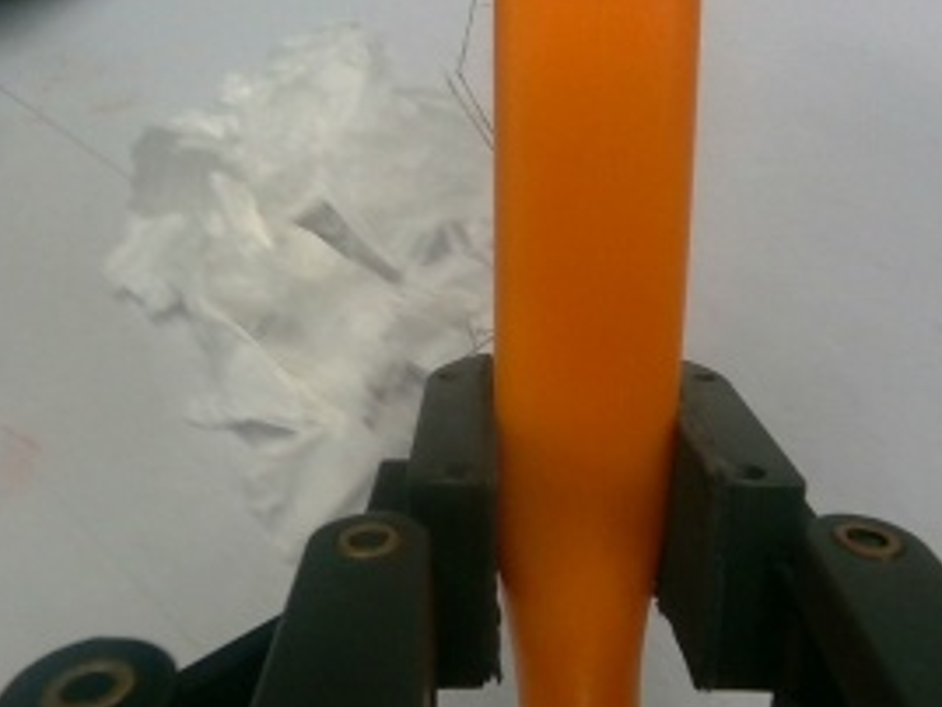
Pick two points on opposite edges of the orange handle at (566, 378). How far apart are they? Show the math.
True span ≈ 2.1 cm
Edge pixels: (495, 378), (677, 378)
Apparent span = 677 - 495 = 182 px
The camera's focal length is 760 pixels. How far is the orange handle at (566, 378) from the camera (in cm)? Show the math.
Distance = focal length × true span / apparent span = 760 × 2.1 / 182 = 8.8 cm
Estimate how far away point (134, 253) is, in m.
0.258
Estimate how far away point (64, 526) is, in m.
0.220
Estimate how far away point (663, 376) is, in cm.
8.6
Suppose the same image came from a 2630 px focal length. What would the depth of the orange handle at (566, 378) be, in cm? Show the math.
Distance = focal length × true span / apparent span = 2630 × 2.1 / 182 = 30.3 cm
